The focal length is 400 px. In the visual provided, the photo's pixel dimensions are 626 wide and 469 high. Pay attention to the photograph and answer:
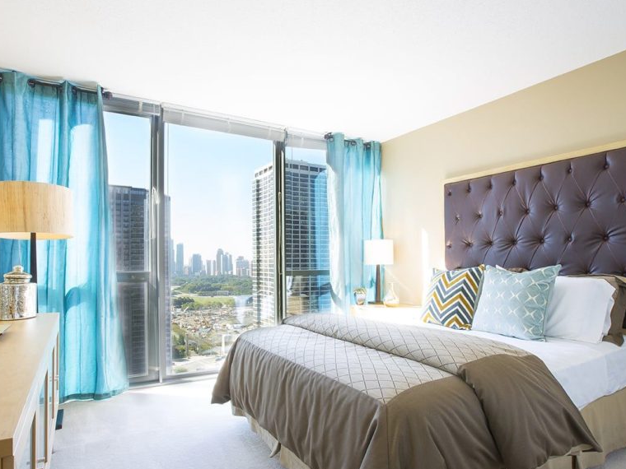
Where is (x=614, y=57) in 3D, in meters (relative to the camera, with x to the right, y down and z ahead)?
(1.99, -1.17, 2.72)

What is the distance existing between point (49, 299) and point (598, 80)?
417 cm

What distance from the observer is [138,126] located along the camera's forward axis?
137 inches

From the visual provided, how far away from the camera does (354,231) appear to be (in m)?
4.40

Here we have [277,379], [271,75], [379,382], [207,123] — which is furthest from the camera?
[207,123]

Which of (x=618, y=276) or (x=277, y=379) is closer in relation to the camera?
(x=277, y=379)

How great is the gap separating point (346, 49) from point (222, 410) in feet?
8.75

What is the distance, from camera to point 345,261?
4322 millimetres

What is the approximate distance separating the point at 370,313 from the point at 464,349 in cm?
204

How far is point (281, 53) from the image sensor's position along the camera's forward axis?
267 cm

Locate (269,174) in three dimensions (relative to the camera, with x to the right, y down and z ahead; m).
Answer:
(-0.45, -0.61, 4.13)

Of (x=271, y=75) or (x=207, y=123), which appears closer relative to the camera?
(x=271, y=75)

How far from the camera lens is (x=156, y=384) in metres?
3.42

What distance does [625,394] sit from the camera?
7.30ft

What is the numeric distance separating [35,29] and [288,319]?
7.79 ft

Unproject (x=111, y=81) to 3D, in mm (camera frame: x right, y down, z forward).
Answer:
(-1527, -1159, 3049)

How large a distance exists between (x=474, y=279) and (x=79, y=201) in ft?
10.1

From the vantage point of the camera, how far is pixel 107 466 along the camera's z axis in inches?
83.4

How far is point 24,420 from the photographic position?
782 millimetres

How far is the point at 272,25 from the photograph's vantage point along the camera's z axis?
7.75ft

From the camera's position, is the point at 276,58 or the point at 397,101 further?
the point at 397,101

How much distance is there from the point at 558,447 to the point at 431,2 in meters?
2.20

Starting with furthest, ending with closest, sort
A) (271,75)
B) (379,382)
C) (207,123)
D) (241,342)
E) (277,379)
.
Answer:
(207,123), (271,75), (241,342), (277,379), (379,382)
